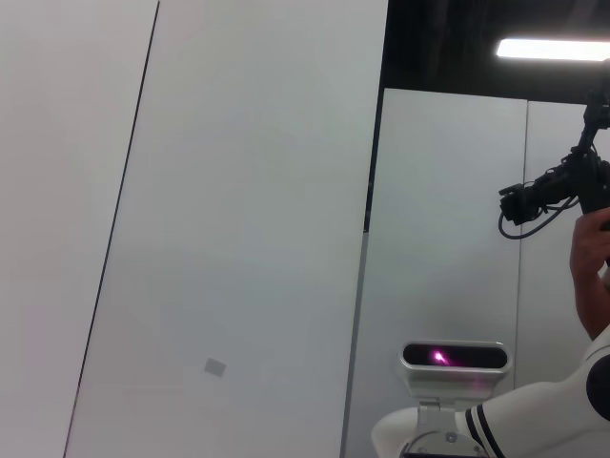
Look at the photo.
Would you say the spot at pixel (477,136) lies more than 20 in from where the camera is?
Yes.
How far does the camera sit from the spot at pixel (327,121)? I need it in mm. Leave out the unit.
854
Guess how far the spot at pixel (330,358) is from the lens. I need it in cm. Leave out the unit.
79.1
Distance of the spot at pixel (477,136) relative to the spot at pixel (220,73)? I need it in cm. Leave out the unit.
70.1
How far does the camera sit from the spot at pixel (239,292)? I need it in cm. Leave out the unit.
80.3
